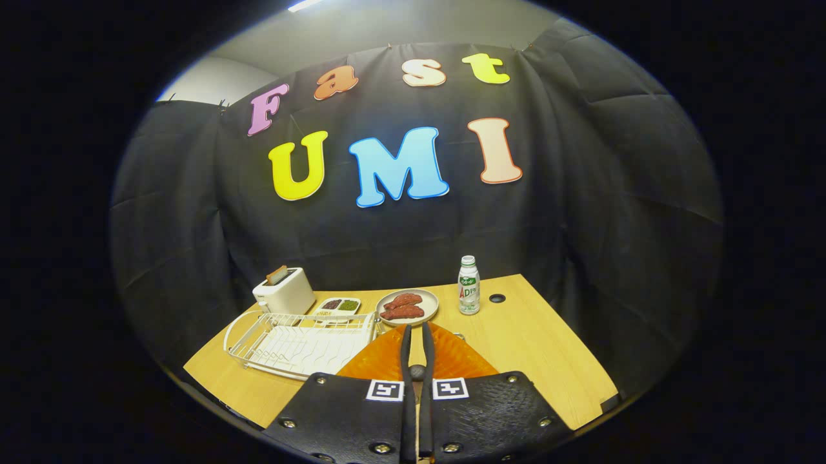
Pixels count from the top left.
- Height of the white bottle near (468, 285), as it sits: 20 cm
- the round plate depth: 66 cm
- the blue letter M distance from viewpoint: 72 cm
